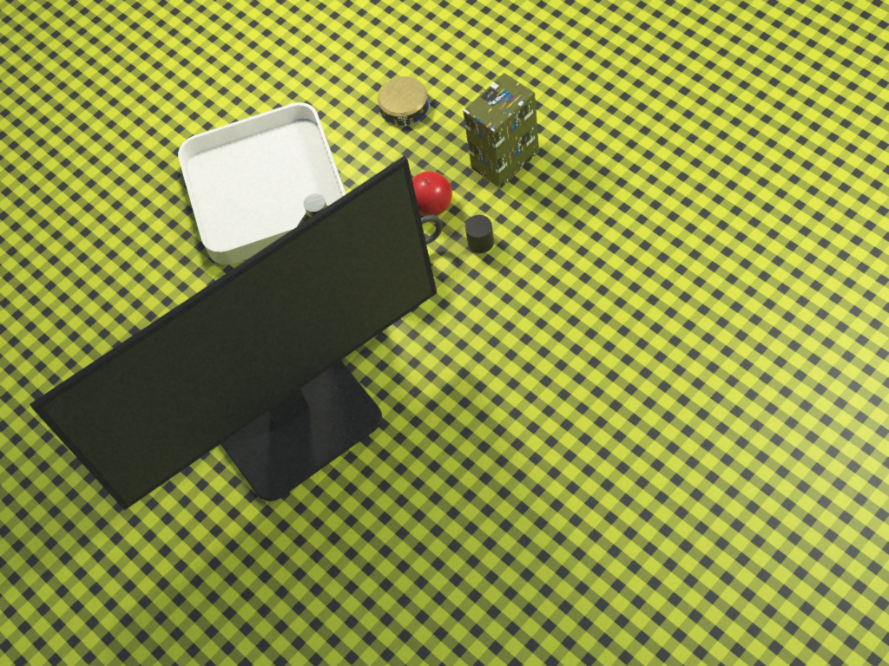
how far is the monitor seen at column 255, row 355 from the box seen at column 502, row 130 in real life
A) 1.8 ft
B) 5.1 ft
C) 2.5 ft
D) 3.6 ft
A)
distance camera the monitor seen at column 255, row 355
A) 2.8 ft
B) 4.0 ft
C) 5.7 ft
C)
camera to the tray seen at column 257, row 179 distance pls
A) 3.5 ft
B) 7.1 ft
B)
I'm trying to figure out if the surface at column 368, row 153 or the surface at column 312, row 307 is closer to the camera. Which?
A) the surface at column 368, row 153
B) the surface at column 312, row 307
B)
What's the range from the camera to the box seen at column 502, row 130?
A) 6.5 ft
B) 1.8 ft
C) 3.4 ft
A)
Can you tell how far the can seen at column 403, row 101 is from the camera?
A) 7.1 ft
B) 5.0 ft
A)
